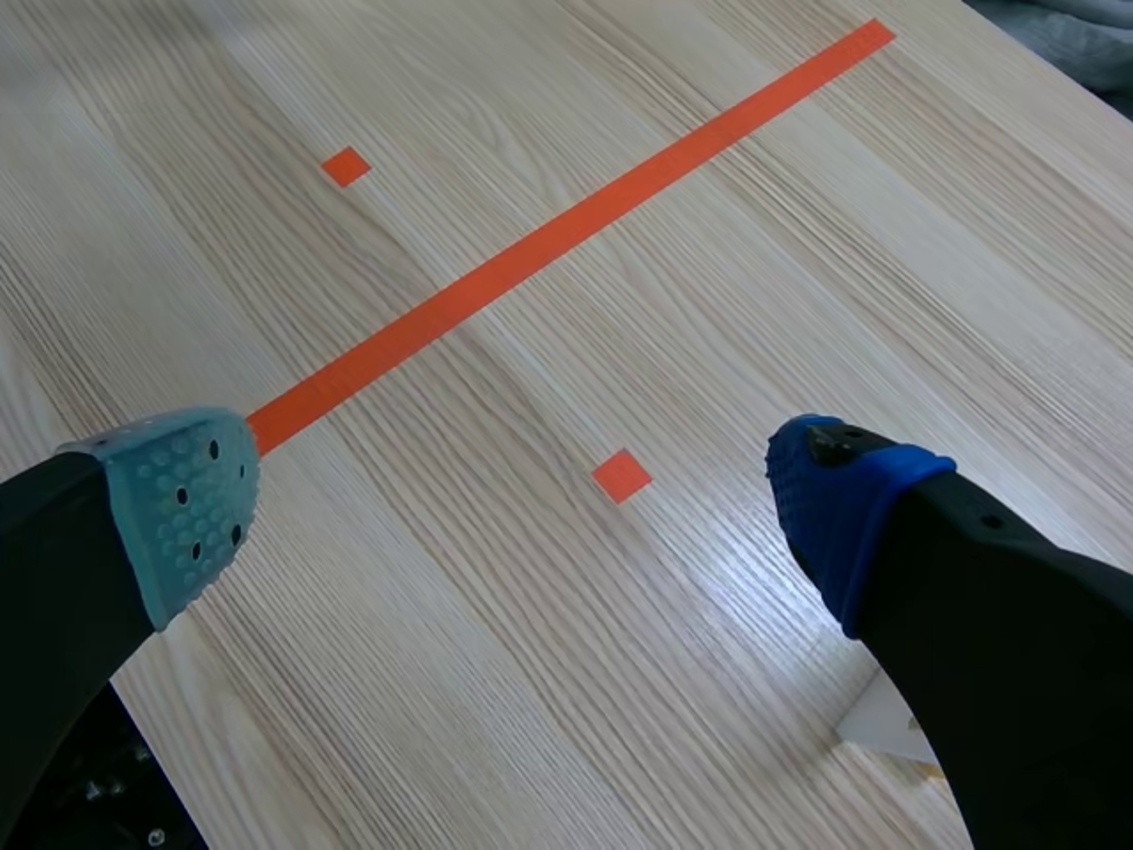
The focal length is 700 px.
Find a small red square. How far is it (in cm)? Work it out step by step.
Location: (620, 475)
Edges: (606, 458), (634, 493)
Apparent span = √((634 - 606)² + (493 - 458)²) = 45 px
Physical span ≈ 2.0 cm
Distance from the camera = focal length × physical span / apparent span = 700 × 2.0 / 45 = 31.1 cm
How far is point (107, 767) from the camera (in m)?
0.252
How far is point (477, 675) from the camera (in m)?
0.274
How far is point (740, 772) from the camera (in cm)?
26.8
